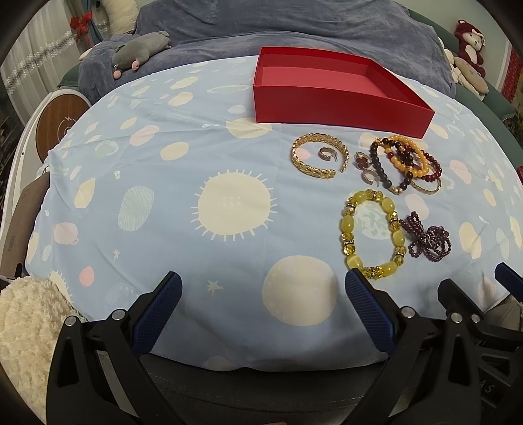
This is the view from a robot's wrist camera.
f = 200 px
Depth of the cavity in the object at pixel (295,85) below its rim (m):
0.05
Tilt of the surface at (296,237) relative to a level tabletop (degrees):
0
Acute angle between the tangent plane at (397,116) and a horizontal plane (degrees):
89
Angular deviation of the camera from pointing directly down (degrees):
32
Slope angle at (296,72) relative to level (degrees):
2
